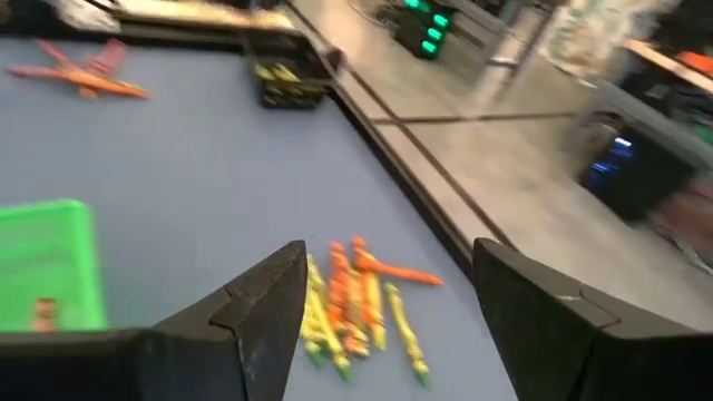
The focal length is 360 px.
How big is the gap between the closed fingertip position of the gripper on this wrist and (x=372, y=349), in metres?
0.209

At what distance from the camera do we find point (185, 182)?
1.174ft

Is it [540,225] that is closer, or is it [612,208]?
[540,225]

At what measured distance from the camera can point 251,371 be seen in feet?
0.210

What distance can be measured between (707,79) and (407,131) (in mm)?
1781

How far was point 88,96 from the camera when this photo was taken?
1.319 feet

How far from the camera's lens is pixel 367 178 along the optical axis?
1.469ft

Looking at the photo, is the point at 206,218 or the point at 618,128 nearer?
the point at 206,218

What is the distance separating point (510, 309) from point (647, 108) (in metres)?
3.174

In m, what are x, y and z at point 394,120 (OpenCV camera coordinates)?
(0.259, -0.507, 2.366)

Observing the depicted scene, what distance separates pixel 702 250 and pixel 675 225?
0.199 m

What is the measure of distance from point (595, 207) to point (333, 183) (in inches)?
98.95

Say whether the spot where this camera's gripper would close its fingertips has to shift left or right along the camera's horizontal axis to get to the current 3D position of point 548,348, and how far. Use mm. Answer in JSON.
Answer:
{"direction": "right", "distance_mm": 28}

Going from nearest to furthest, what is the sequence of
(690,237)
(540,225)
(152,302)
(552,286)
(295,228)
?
1. (552,286)
2. (152,302)
3. (295,228)
4. (540,225)
5. (690,237)

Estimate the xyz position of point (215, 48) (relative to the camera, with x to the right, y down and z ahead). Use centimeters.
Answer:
(-22.1, -23.7, 56.8)

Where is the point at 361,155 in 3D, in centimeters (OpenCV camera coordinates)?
(0.8, -5.7, 47.9)

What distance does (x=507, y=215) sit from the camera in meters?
1.979

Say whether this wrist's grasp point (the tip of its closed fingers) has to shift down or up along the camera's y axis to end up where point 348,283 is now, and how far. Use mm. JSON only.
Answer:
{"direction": "down", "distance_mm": 57}

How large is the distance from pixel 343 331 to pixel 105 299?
17.6 centimetres

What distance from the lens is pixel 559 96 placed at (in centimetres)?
380.8

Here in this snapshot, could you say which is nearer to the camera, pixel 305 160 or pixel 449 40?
pixel 305 160

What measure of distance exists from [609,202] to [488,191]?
1.079 meters

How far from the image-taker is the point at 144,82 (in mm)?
454

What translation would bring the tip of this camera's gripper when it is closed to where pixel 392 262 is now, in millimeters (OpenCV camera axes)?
(27, 46, 253)

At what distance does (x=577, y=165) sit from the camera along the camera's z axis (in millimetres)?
2741

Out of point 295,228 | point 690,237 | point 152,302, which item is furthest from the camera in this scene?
point 690,237

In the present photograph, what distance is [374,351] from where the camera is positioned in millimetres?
290
